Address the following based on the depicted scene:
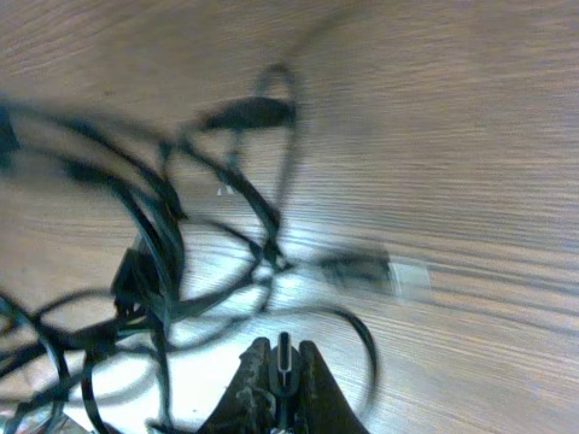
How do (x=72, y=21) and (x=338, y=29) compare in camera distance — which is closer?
(x=338, y=29)

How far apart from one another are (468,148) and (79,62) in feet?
0.949

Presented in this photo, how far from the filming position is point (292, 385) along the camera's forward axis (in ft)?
0.242

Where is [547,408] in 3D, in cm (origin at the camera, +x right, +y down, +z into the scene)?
(11.7, 8.7, 17.5)

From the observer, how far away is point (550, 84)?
0.134 meters

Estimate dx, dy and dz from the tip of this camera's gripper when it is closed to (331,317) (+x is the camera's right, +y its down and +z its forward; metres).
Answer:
(0.025, 0.026, 0.141)

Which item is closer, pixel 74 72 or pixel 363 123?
pixel 363 123

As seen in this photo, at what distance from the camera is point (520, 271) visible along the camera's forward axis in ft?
0.531

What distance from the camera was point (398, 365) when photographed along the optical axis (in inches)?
8.57

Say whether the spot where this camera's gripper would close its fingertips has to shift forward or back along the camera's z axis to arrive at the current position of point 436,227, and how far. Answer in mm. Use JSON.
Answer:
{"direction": "forward", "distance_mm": 82}

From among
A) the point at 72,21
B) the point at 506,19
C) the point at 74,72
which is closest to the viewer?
the point at 506,19

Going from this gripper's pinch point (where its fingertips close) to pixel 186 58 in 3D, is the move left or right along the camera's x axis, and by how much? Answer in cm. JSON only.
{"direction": "left", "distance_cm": 6.1}

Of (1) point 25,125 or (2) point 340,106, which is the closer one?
(2) point 340,106

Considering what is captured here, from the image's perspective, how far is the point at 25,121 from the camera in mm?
391

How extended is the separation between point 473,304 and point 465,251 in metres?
0.027

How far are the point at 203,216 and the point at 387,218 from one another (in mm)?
137

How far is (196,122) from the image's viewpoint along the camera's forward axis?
0.805ft

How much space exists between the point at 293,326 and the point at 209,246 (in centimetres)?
8.3

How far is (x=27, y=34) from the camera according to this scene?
332 millimetres

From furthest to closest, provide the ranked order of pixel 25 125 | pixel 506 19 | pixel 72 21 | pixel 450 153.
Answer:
pixel 25 125, pixel 72 21, pixel 450 153, pixel 506 19

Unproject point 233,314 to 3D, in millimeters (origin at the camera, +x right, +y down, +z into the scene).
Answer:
(-42, 73, 294)

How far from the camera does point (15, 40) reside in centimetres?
34.7

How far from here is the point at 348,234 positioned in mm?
207

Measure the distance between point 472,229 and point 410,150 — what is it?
4.3cm

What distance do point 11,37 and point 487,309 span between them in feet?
1.421

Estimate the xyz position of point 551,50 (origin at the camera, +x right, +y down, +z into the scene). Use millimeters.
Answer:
(89, -57, 131)

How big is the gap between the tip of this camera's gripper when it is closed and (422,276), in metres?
0.115
